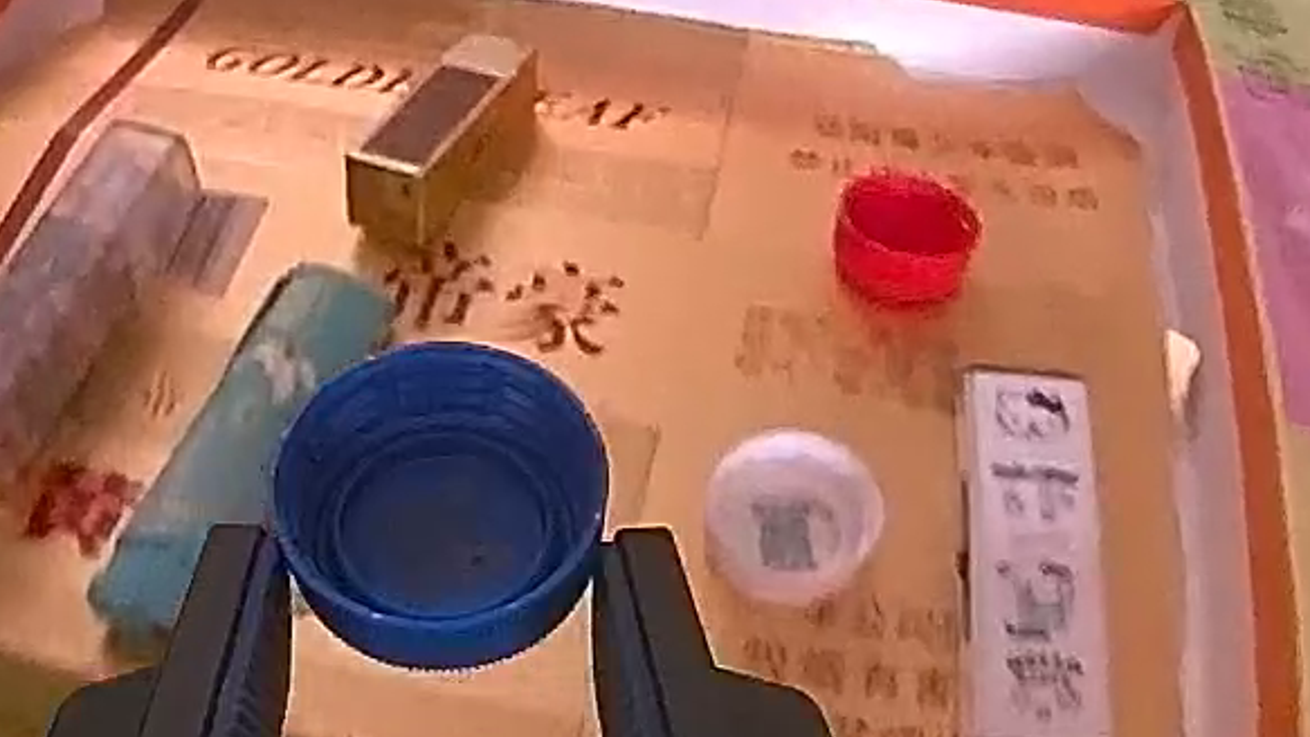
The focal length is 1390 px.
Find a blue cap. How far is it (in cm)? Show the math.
Location: (446, 479)
Endpoints: (273, 506), (605, 506)
Apparent span = 605 - 273 = 332 px
Actual span ~ 3.0 cm
Distance from the camera = focal length * actual span / apparent span = 1390 * 3.0 / 332 = 12.6 cm
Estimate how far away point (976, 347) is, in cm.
26.4
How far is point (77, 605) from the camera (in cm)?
23.5
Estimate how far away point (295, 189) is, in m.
0.31
